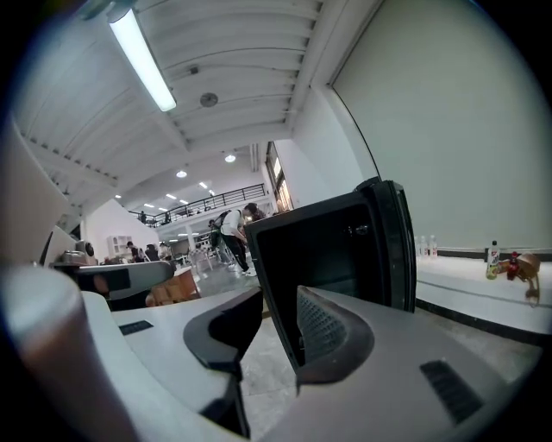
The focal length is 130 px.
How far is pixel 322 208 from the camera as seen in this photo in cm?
34.1

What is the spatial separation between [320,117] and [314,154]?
59.7 centimetres

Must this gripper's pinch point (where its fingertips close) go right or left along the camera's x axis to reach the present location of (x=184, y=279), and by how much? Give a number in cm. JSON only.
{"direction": "left", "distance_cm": 151.2}

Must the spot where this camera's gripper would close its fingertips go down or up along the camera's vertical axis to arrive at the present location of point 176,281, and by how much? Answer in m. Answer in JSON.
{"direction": "down", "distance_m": 0.880}

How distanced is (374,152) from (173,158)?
3315mm

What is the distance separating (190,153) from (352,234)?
2.944 meters

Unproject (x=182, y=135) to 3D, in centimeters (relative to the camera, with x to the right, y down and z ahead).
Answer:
(-172.7, -157.1, 179.7)

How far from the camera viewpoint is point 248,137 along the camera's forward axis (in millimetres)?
2321

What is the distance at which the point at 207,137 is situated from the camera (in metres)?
2.125

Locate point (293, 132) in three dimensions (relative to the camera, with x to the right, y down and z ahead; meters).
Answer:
(0.332, -1.853, 2.396)

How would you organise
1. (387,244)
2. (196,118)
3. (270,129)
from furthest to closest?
(270,129) > (196,118) > (387,244)

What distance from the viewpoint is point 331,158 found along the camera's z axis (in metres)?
1.604

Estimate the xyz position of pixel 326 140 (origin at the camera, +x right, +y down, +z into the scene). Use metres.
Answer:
(0.673, -1.124, 1.571)

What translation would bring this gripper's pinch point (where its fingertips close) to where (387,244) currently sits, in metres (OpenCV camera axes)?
(0.273, 0.003, 0.152)

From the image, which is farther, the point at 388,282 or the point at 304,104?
the point at 304,104

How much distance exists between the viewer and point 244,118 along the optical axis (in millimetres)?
2032

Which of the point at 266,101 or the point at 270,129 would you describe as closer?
the point at 266,101

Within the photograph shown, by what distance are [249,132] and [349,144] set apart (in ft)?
6.473

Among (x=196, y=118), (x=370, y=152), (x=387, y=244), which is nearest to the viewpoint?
(x=387, y=244)

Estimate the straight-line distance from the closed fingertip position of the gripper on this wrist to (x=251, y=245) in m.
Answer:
0.312

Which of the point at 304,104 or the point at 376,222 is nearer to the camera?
the point at 376,222

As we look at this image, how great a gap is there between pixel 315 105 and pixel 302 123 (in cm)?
51.1

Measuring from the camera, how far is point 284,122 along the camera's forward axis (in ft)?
7.917

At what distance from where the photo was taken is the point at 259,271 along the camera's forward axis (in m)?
0.401

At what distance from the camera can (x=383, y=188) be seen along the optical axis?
0.798 ft

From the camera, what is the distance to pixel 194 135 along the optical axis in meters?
1.948

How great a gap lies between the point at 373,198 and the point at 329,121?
5.562 ft
